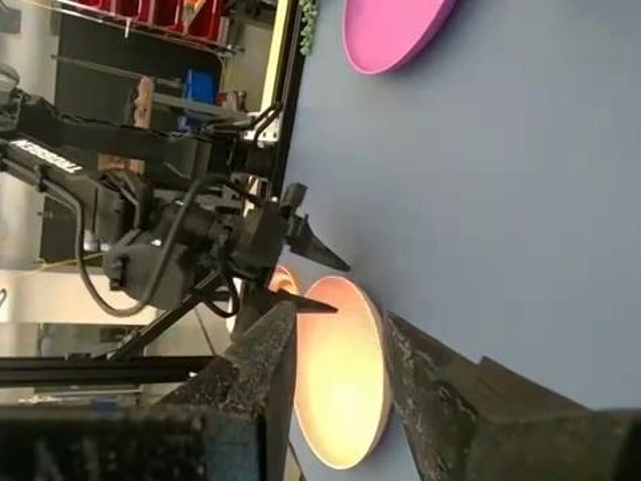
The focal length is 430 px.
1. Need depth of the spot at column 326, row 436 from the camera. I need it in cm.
Estimated at 46.9 cm.
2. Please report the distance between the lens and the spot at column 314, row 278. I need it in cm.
55.9 cm from the camera.
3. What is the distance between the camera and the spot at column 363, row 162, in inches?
Around 18.9 in.
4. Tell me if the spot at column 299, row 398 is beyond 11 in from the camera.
yep
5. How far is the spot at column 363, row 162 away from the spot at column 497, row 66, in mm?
Estimated: 176 mm.
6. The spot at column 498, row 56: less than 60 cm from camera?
yep
